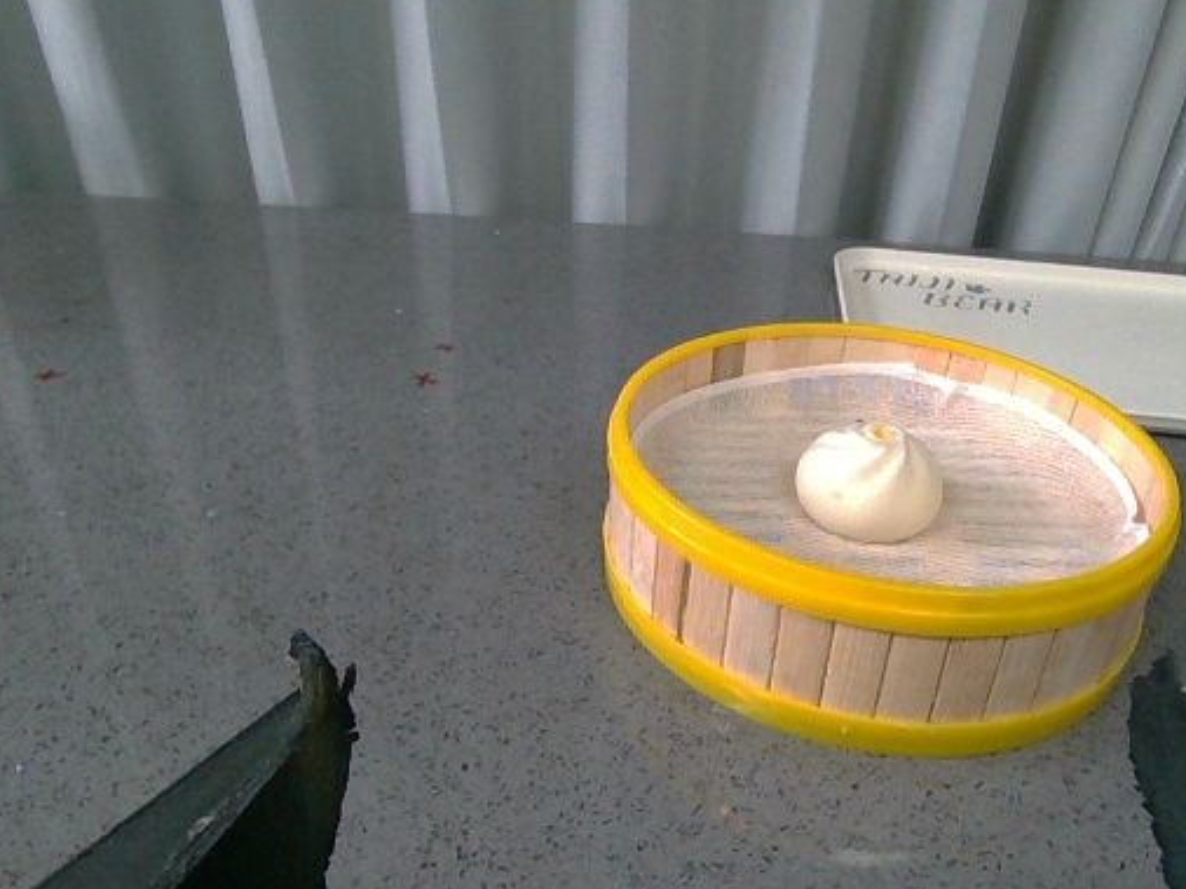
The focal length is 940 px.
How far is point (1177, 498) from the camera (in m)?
0.333
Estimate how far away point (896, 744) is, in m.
0.306
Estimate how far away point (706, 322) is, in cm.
63.8
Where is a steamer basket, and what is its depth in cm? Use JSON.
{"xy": [870, 662], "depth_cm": 29.1}
